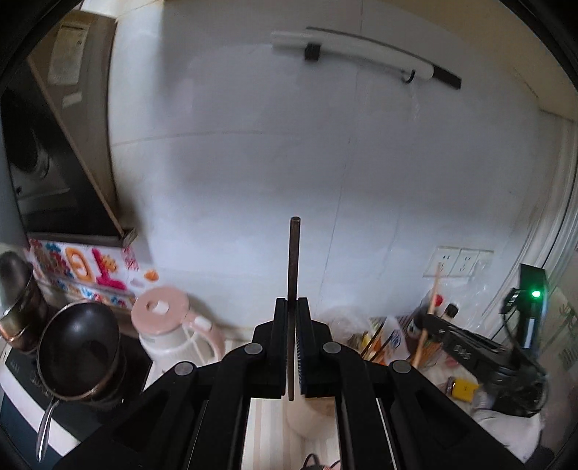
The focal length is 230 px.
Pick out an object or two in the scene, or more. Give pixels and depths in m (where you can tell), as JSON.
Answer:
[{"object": "pink-lidded kettle", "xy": [170, 326], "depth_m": 0.346}, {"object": "dark chopstick", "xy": [294, 275]}, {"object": "white tiled wall", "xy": [324, 161], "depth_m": 0.362}]

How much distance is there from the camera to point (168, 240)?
43.5 centimetres

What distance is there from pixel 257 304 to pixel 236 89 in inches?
18.47

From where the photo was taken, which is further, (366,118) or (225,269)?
(225,269)

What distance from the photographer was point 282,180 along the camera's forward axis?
14.91 inches

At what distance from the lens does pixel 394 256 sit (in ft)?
1.53

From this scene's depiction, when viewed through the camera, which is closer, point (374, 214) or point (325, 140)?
point (325, 140)

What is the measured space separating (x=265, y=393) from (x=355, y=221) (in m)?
0.39

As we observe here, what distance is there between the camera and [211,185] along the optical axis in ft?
1.24

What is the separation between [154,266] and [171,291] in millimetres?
100

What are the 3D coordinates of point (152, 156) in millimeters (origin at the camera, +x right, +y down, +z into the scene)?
(-250, -146, 340)

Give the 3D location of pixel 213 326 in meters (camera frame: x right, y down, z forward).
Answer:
(-0.145, 0.174, 0.388)

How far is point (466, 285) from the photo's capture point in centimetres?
52.2

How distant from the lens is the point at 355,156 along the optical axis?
0.36 m

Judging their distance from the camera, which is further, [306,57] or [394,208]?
[394,208]

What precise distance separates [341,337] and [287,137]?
0.48 meters

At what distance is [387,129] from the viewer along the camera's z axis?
32.7 centimetres

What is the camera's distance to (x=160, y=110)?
29.8 cm
